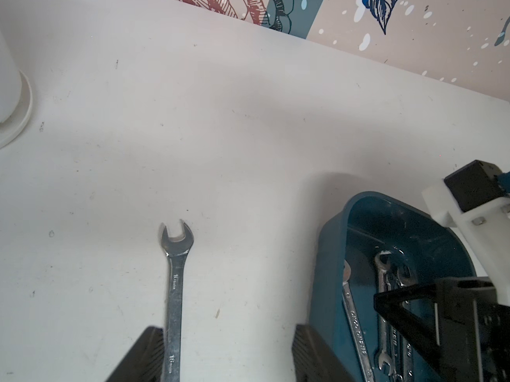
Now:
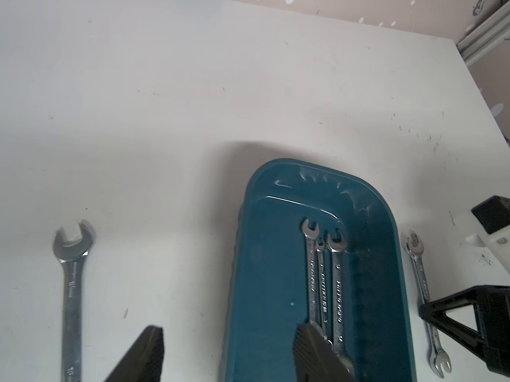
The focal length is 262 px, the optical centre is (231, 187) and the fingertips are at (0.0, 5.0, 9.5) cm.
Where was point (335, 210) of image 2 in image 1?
[404, 248]
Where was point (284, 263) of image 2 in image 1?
[358, 291]
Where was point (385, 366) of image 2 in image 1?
out of view
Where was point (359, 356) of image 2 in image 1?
out of view
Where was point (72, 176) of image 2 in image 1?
[176, 179]
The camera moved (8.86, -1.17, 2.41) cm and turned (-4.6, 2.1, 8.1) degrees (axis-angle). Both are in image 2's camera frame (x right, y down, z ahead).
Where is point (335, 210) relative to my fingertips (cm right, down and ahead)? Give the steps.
In image 1: (404, 248)
Lens distortion: small
With the camera's turn undone = (404, 248) rotated by (4.6, -2.1, -8.1) degrees = (394, 202)
Parallax in x = 394 − 335 = 59 px
Pixels from centre = 394 − 231 = 163 px
Depth = (focal length × move right − pixels from centre × move ahead) ÷ parallax = (262 × 8.86 − 163 × 2.41) ÷ 59 = (2321.32 − 392.83) ÷ 59 = 1928.49 ÷ 59 = 32.7 cm
Right of the camera ≈ 12.9 cm
Down from the camera ≈ 2.6 cm
Offset = (right, down, depth) − fingertips = (12.9, 2.6, 32.7) − (0.0, 5.0, 9.5) = (12.9, -2.4, 23.2) cm
Is that point where the fingertips would close? no
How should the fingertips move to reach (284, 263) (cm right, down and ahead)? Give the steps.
In image 1: (358, 291)
Lens distortion: small
With the camera's turn undone = (358, 291) rotated by (4.6, -2.1, -8.1) degrees = (355, 249)
Parallax in x = 355 − 284 = 71 px
Pixels from centre = 355 − 231 = 124 px
Depth = (focal length × move right − pixels from centre × move ahead) ÷ parallax = (262 × 8.86 − 124 × 2.41) ÷ 71 = (2321.32 − 298.84) ÷ 71 = 2022.48 ÷ 71 = 28.5 cm
Right of the camera ≈ 5.8 cm
Down from the camera ≈ 7.8 cm
Offset = (right, down, depth) − fingertips = (5.8, 7.8, 28.5) − (0.0, 5.0, 9.5) = (5.8, 2.8, 19.0) cm
Is that point where the fingertips would close? no
